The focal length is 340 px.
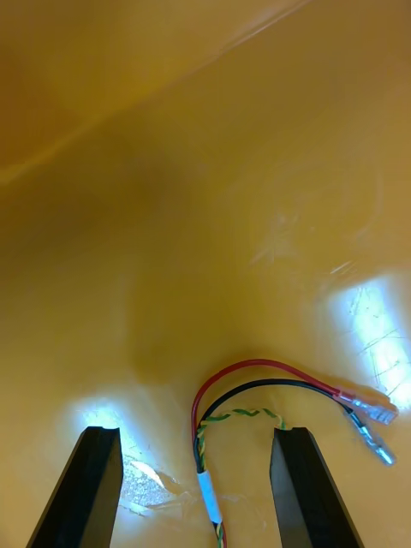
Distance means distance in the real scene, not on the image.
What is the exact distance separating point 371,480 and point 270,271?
91 mm

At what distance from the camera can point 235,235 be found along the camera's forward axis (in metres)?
0.104

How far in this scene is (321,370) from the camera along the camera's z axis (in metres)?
0.114

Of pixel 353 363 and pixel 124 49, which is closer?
pixel 124 49

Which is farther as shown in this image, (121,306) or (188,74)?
(121,306)

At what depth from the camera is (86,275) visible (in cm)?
11.2

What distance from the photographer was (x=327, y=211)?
0.328ft

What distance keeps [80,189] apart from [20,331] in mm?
56

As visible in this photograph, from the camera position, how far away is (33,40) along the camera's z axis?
0.309 feet

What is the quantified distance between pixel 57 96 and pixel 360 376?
0.426ft

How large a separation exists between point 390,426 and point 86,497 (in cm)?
10.2

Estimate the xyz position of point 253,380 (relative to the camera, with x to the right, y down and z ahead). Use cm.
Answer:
(1.9, 3.7, 11.7)

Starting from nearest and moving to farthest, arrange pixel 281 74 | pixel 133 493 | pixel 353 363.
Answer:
pixel 281 74 < pixel 353 363 < pixel 133 493

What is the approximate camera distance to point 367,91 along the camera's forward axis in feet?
0.297

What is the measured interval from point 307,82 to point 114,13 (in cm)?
5.6

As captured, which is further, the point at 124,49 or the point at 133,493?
the point at 133,493

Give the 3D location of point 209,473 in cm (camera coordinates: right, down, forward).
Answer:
(0.4, 7.7, 12.9)

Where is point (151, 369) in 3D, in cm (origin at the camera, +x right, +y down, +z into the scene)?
(-1.6, 3.4, 11.9)

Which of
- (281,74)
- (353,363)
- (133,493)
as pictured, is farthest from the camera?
(133,493)

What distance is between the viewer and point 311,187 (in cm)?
9.9

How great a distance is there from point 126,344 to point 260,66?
9.5cm

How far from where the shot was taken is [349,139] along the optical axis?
0.094 meters

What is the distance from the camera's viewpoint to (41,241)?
110 mm
